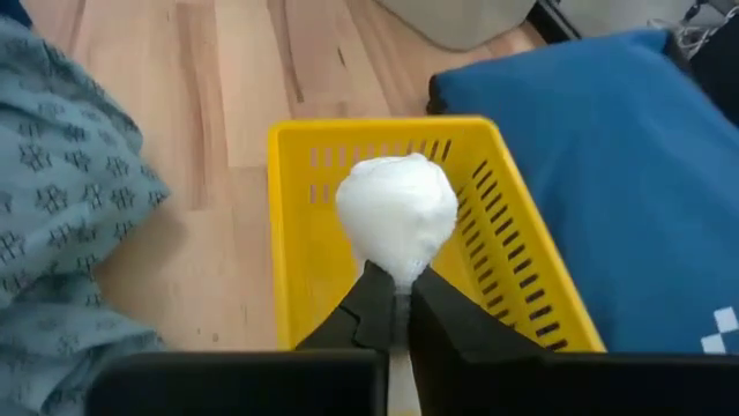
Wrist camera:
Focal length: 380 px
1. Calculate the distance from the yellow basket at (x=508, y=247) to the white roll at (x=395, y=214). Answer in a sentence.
The distance from the yellow basket at (x=508, y=247) to the white roll at (x=395, y=214) is 4.1 in.
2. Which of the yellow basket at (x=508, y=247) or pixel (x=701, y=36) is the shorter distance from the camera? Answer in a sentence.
Between the yellow basket at (x=508, y=247) and pixel (x=701, y=36), the one closer to the camera is the yellow basket at (x=508, y=247).
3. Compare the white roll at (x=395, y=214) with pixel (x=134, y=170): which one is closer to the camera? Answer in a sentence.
Out of the white roll at (x=395, y=214) and pixel (x=134, y=170), closest to the camera is the white roll at (x=395, y=214).
